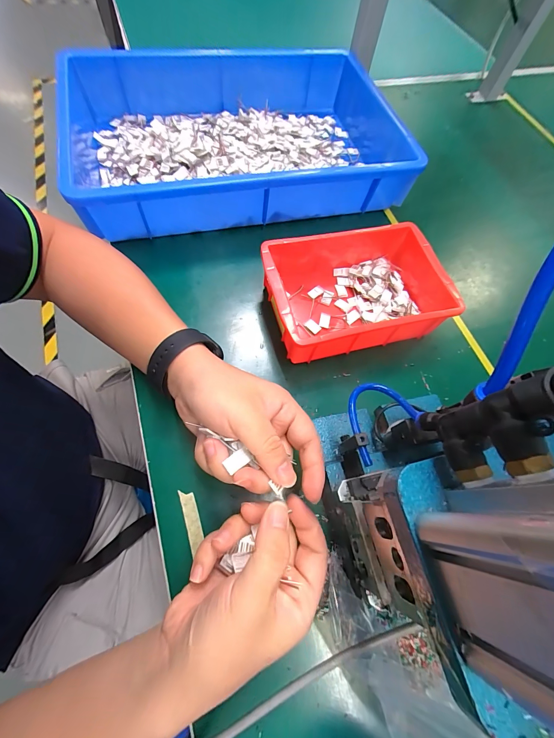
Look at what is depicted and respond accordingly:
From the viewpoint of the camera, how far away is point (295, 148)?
43.2 cm

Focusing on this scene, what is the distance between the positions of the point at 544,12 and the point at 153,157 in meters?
0.619

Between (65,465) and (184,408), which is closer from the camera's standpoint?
(184,408)

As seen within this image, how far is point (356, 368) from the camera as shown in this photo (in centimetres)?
34.4

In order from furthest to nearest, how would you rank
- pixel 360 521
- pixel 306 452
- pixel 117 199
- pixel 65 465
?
pixel 65 465
pixel 117 199
pixel 306 452
pixel 360 521

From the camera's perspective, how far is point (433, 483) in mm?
128

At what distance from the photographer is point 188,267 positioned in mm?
373

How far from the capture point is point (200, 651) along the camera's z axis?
6.86 inches

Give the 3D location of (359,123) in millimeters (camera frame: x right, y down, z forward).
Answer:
(136, -406, 497)

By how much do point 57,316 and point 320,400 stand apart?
3.606 feet

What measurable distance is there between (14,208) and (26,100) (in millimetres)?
2532

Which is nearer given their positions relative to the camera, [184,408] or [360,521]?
[360,521]

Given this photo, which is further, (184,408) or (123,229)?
(123,229)

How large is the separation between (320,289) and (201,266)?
0.495ft

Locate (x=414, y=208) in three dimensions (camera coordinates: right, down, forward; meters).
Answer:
(0.216, -0.251, 0.471)

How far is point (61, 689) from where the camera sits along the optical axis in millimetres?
215

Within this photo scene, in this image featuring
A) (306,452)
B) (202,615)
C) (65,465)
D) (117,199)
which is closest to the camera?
(202,615)

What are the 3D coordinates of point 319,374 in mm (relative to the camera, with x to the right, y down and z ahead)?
(47, 6, 337)

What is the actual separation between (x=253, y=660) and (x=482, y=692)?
13.1 centimetres

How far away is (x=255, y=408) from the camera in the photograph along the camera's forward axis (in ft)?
0.731

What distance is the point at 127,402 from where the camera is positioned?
50.3cm

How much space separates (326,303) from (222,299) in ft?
0.414

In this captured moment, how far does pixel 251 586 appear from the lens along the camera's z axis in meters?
0.179
